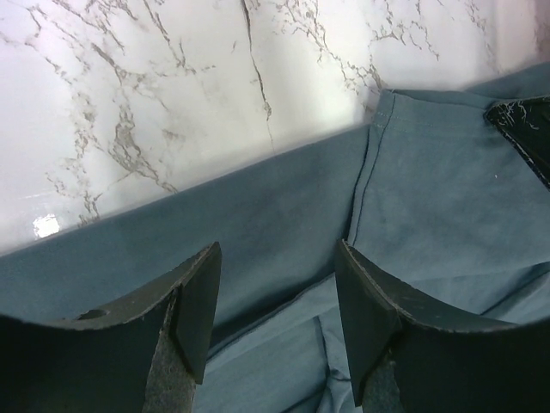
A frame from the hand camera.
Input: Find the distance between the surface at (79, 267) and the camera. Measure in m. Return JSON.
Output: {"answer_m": 0.154}
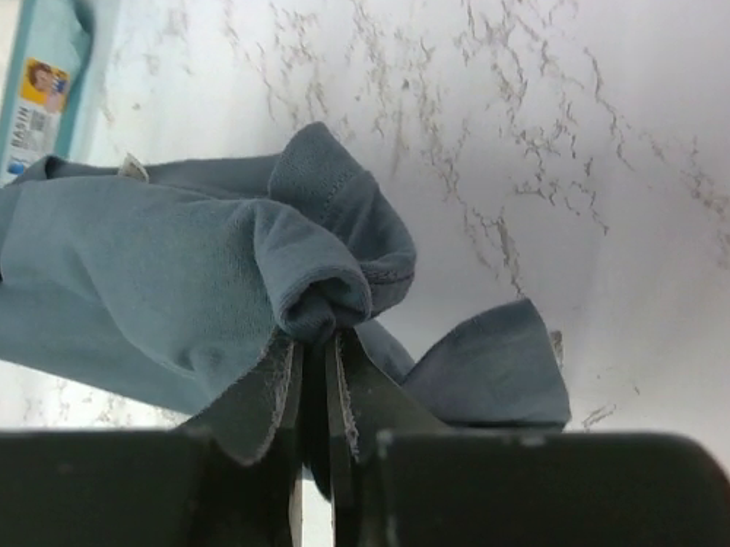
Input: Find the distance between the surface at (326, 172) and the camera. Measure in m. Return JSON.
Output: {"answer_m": 0.174}
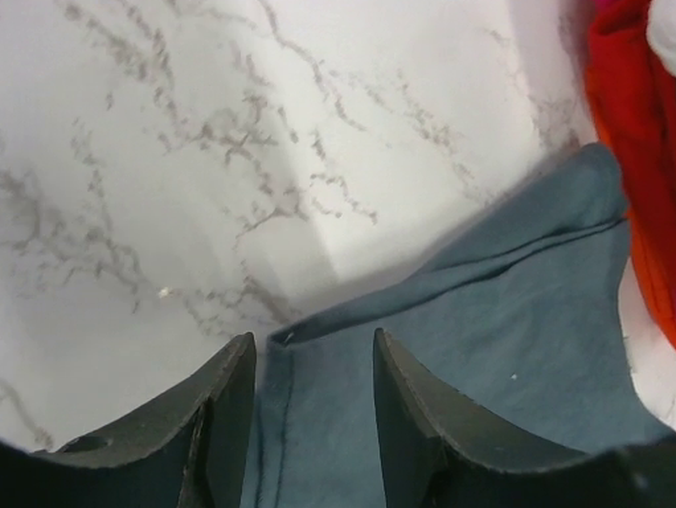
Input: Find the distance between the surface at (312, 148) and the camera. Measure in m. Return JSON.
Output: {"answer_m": 0.179}
